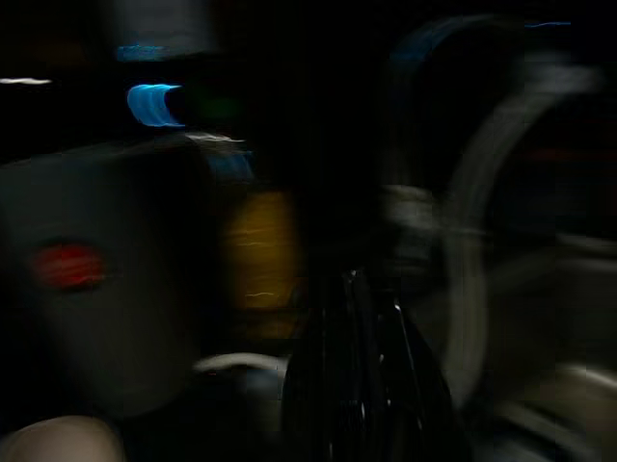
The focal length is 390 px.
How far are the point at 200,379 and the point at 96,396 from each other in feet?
0.293

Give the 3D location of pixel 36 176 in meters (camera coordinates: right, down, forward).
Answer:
(-0.195, -0.038, 0.275)

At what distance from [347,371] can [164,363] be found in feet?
1.047

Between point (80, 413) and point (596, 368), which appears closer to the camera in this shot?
point (80, 413)

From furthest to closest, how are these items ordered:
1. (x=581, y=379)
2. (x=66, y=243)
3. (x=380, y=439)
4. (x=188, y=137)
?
(x=581, y=379)
(x=188, y=137)
(x=66, y=243)
(x=380, y=439)

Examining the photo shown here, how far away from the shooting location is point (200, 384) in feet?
1.231

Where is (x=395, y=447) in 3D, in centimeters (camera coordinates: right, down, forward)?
(1.4, 3.5, 6.3)

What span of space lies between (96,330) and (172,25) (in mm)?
298

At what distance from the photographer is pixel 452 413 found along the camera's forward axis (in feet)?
0.215

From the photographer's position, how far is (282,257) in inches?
17.24

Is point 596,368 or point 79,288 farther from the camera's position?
point 596,368

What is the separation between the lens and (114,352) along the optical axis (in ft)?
1.058

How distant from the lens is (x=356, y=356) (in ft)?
0.240

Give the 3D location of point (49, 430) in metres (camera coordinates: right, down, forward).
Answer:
(-0.189, 0.145, 0.280)

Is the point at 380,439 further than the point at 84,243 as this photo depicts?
No

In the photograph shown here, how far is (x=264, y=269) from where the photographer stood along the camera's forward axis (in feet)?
1.407

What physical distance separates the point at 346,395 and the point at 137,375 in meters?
0.322

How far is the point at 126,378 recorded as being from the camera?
332 millimetres

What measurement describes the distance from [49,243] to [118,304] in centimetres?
6.7

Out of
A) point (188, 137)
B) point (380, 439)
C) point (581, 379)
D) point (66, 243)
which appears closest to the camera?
point (380, 439)

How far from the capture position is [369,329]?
7.7cm

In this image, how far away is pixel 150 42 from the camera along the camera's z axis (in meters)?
0.385

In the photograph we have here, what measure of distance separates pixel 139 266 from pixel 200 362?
12.5 cm
